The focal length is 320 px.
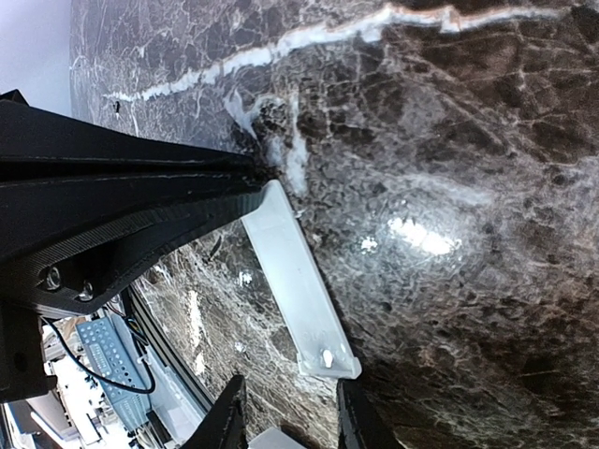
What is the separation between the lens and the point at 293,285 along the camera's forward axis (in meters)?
0.097

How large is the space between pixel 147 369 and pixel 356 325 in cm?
38.8

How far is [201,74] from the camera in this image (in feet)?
0.344

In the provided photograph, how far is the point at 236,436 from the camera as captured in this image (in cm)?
7.3

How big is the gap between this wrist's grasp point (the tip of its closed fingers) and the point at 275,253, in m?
0.044

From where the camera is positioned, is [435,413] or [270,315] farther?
[270,315]

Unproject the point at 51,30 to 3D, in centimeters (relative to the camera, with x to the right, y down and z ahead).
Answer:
(-36.5, -29.6, 32.9)

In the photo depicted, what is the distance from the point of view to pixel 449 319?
6.2cm

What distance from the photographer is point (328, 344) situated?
91mm

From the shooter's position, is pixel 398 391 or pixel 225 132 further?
pixel 225 132

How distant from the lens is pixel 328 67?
0.221 ft

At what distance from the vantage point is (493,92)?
4.4cm

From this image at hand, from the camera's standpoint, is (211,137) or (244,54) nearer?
(244,54)

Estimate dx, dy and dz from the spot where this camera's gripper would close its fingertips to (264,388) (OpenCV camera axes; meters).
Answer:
(-0.013, 0.026, 0.045)

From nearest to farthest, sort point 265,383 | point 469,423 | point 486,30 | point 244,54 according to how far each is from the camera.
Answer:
1. point 486,30
2. point 469,423
3. point 244,54
4. point 265,383

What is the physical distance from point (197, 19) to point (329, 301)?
10.8 cm

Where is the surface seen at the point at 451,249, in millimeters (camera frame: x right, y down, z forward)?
(32, 5, 58)

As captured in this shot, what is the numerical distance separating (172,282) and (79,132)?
13.8cm

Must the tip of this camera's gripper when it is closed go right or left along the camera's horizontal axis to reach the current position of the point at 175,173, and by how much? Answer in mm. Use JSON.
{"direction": "left", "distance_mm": 31}

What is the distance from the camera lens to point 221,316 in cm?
14.8

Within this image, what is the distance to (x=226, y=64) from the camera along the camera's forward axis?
9.3 centimetres

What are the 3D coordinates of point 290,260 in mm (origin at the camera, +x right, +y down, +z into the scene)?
(0, 11, 95)

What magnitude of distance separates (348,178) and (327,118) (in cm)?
1.5

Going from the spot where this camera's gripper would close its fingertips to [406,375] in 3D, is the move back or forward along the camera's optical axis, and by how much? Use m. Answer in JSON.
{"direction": "back", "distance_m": 0.019}

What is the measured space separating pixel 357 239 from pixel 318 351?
42 mm

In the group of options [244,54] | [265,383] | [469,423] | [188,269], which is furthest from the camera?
[188,269]

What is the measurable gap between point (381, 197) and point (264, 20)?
58 millimetres
